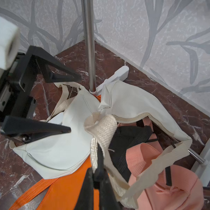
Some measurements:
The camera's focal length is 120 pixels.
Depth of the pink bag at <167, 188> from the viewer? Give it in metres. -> It's 0.260 m away.
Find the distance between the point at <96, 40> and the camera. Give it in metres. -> Roughly 0.696 m.
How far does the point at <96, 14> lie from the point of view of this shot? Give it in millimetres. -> Roughly 616 mm.
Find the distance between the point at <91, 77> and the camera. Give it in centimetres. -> I'd estimate 36.0 cm.
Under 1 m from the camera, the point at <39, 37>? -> Yes
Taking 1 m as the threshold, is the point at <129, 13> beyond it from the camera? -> No
